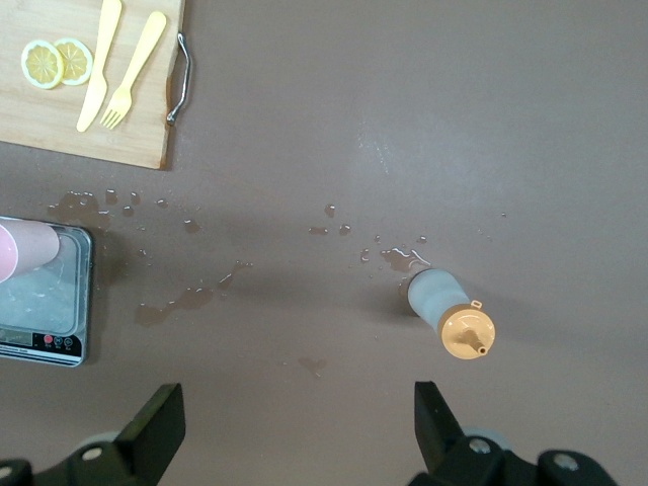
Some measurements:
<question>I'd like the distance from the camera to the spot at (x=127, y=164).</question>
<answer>534 mm.</answer>
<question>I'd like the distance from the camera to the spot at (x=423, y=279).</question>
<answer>519 mm.</answer>
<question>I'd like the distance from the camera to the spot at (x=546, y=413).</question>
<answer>566 mm.</answer>
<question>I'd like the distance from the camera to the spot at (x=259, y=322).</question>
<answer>562 mm.</answer>
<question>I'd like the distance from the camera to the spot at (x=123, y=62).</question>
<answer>499 mm.</answer>
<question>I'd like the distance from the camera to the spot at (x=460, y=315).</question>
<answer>389 mm.</answer>
